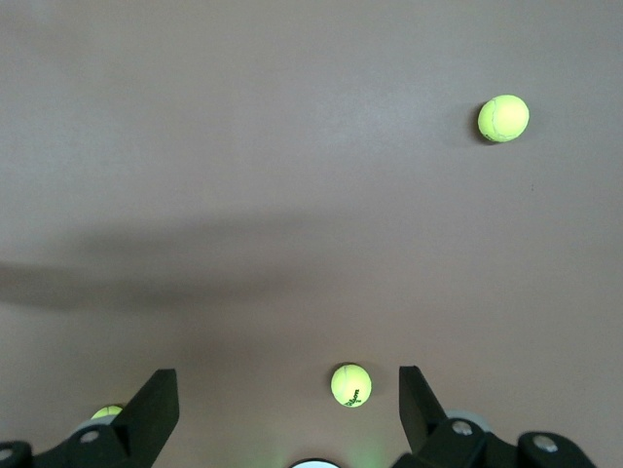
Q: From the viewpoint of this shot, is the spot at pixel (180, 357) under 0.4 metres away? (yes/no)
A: no
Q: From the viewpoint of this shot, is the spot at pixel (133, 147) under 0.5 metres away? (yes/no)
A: no
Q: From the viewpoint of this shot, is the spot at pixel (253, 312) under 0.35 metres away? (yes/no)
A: no
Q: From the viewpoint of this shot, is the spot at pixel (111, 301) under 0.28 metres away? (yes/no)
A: no
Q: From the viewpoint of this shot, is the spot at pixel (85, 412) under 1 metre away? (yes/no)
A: yes
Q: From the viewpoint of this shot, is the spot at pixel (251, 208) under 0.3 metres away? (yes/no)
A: no
